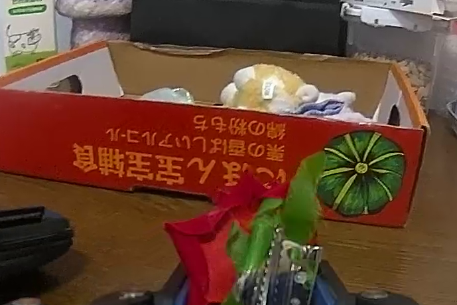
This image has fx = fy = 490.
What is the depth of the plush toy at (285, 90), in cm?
37.3
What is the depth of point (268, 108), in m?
0.353
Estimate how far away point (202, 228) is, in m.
0.122
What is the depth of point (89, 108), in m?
0.327
